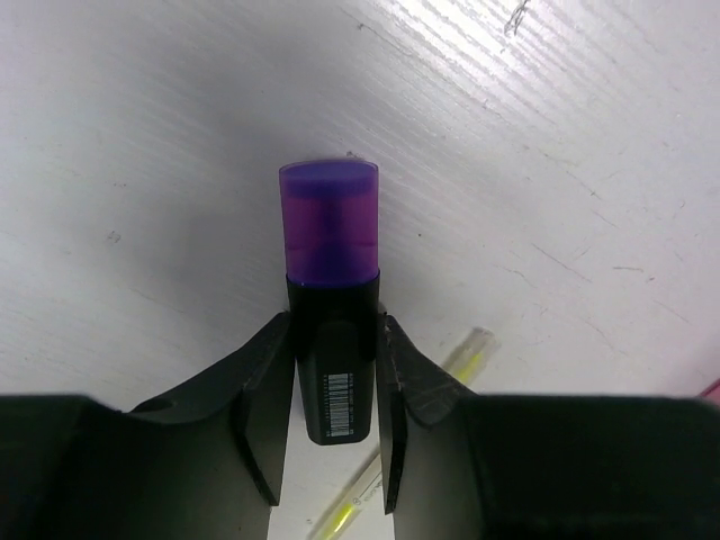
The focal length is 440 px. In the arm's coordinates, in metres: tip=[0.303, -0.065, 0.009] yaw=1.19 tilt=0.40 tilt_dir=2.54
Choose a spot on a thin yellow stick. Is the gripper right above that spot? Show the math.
Thin yellow stick: at (467, 354)
Where the gripper would land: (335, 323)
Error right in the image ≈ 0.048 m
Error up in the image ≈ -0.018 m
Image right, in the arm's axes = (cos(yaw), sin(yaw)) = (cos(1.19), sin(1.19)) = (0.372, 0.928)
Image up, in the arm's axes = (-sin(yaw), cos(yaw)) = (-0.928, 0.372)
Move = error right × image right + error up × image up = 0.048 × (0.372, 0.928) + (-0.018) × (-0.928, 0.372) = (0.035, 0.038) m
Target = tip + move = (0.303, -0.065) + (0.035, 0.038) = (0.338, -0.027) m
Distance to move = √(0.035² + 0.038²) = 0.052 m
Lined up (within 0.02 m)? 0.052 ≥ 0.02, so no
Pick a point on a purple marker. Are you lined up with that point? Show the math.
Purple marker: at (330, 224)
Where the gripper would land: (335, 323)
Error right in the image ≈ -0.001 m
Error up in the image ≈ 0.041 m
Image right, in the arm's axes = (cos(yaw), sin(yaw)) = (cos(1.19), sin(1.19)) = (0.372, 0.928)
Image up, in the arm's axes = (-sin(yaw), cos(yaw)) = (-0.928, 0.372)
Move = error right × image right + error up × image up = -0.001 × (0.372, 0.928) + 0.041 × (-0.928, 0.372) = (-0.038, 0.014) m
Target = tip + move = (0.303, -0.065) + (-0.038, 0.014) = (0.265, -0.051) m
Distance to move = √((-0.038)² + 0.014²) = 0.040 m
Lined up (within 0.02 m)? 0.040 ≥ 0.02, so no
